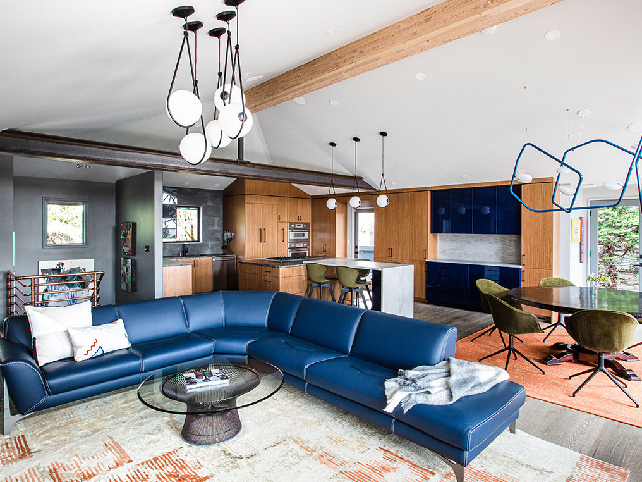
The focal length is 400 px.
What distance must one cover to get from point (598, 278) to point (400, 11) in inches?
159

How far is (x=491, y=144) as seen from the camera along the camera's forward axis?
5530mm

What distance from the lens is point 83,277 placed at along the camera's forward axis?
7169 mm

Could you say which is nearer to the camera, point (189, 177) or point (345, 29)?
point (345, 29)

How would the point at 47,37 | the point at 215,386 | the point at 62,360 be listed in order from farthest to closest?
the point at 62,360
the point at 215,386
the point at 47,37

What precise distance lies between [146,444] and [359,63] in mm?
3300

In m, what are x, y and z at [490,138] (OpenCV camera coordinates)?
(2.28, -1.38, 5.37)

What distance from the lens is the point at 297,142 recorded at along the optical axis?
710 cm

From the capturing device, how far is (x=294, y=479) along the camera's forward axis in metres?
2.31

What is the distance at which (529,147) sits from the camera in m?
5.46

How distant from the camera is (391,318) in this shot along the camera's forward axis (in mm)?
3460

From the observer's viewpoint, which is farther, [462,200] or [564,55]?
[462,200]

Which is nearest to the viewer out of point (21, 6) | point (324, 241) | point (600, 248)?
point (21, 6)

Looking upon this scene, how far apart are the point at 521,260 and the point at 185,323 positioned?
5.30m

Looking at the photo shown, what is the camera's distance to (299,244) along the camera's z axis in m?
10.2

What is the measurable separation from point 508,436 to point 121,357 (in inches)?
119

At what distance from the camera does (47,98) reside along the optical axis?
3081mm

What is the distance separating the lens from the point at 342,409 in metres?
3.09

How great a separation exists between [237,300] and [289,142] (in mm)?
3571

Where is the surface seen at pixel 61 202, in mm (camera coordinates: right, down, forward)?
(-4680, -691, 7340)

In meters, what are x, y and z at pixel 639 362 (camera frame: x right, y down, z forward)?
(3.45, 1.31, 4.30)

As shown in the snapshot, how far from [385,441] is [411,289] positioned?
3.75 m

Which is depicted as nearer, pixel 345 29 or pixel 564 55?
pixel 345 29
